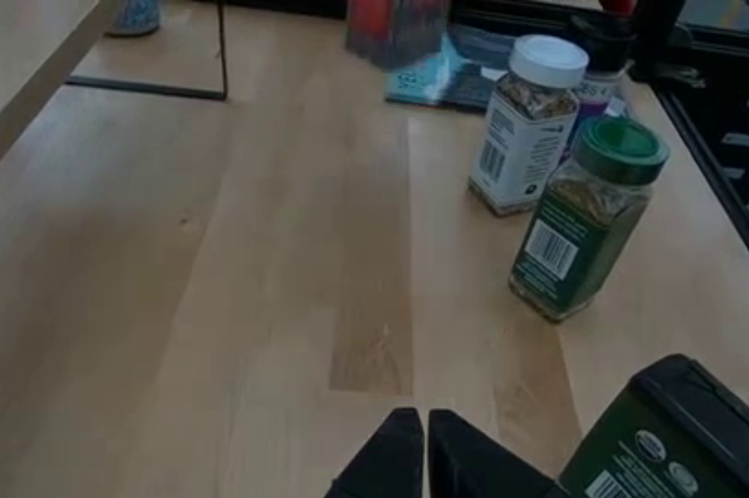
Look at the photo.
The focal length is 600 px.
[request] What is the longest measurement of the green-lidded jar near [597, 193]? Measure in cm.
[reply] 11.1 cm.
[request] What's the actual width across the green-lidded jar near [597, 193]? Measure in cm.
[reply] 5.1 cm.
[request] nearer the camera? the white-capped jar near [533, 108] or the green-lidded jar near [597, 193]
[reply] The green-lidded jar.
